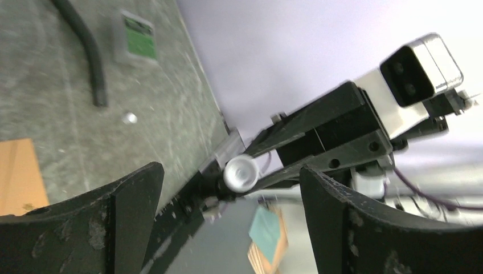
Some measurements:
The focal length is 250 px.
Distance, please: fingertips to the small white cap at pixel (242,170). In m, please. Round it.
0.05 meters.
